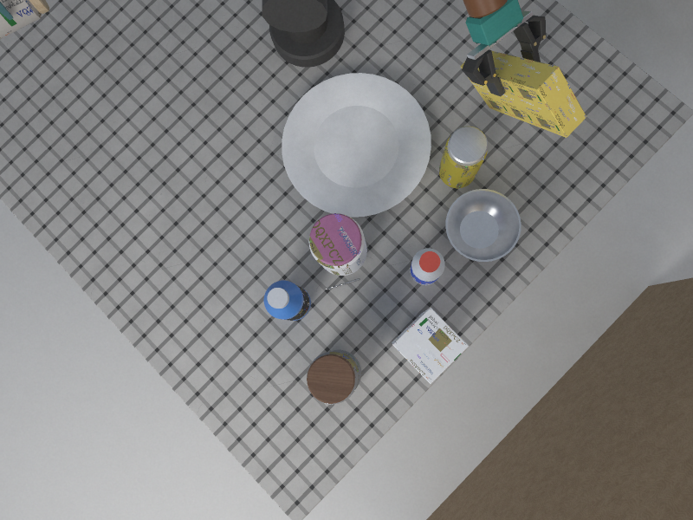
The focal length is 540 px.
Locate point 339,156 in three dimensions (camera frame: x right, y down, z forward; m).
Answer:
(-0.013, -0.179, 0.933)

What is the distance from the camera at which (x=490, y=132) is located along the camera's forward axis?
0.922 meters

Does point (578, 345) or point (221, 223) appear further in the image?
point (578, 345)

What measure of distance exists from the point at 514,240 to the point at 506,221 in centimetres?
4.4

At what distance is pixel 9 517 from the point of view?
1640mm

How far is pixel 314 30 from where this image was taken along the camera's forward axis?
2.966 ft

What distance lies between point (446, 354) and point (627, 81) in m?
0.599

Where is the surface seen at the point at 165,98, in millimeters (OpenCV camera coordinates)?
(-330, -294, 979)

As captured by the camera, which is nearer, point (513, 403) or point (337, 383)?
point (337, 383)

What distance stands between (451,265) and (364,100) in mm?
325

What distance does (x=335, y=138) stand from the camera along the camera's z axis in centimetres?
93.8

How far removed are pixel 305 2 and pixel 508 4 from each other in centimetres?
29.7

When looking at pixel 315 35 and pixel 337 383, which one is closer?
pixel 337 383

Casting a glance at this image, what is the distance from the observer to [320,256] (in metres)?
0.791

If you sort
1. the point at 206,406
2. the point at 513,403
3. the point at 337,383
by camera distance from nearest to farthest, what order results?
the point at 337,383 → the point at 206,406 → the point at 513,403

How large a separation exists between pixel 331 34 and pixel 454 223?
0.390m

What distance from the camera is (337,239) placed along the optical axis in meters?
0.792

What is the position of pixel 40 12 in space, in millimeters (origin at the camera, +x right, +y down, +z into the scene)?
(-498, -402, 876)

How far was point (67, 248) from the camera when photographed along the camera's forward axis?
3.134ft

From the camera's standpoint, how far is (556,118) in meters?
0.683

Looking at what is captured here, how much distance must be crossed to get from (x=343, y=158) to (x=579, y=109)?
0.389 metres

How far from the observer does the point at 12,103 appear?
1003 mm

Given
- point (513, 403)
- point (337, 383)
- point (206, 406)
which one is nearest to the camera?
point (337, 383)
